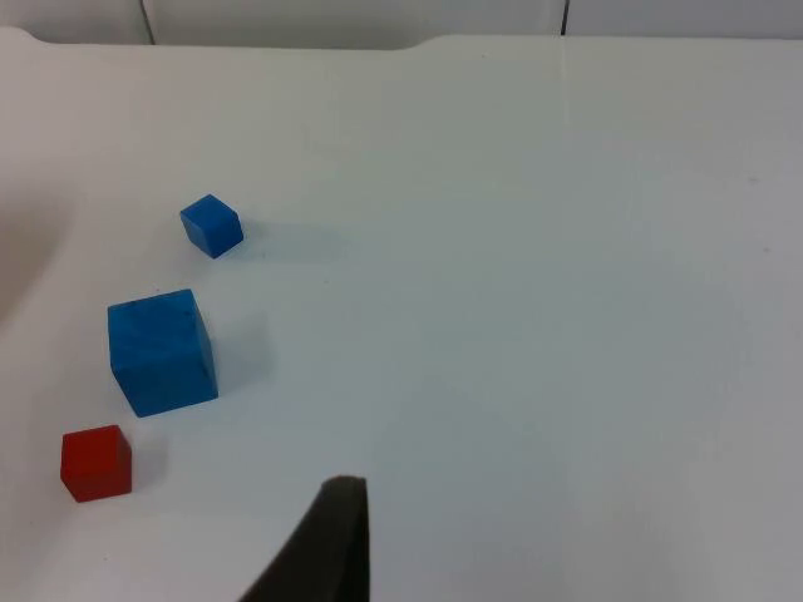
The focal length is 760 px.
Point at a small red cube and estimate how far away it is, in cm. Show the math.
Pixel: (97, 462)
Endpoints: (90, 429), (102, 498)
Size in the image = sqrt((102 - 90)^2 + (498 - 429)^2) = 70 px
Real size: about 3.9 cm
Depth = focal length * real size / size in the image = 760 * 3.9 / 70 = 42.3 cm
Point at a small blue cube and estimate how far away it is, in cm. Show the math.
Pixel: (211, 225)
Endpoints: (196, 201), (228, 250)
Size in the image = sqrt((228 - 196)^2 + (250 - 201)^2) = 59 px
Real size: about 4.0 cm
Depth = focal length * real size / size in the image = 760 * 4.0 / 59 = 51.5 cm
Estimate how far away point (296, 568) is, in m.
0.088
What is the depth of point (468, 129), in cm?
63.9
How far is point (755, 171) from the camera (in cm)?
59.6
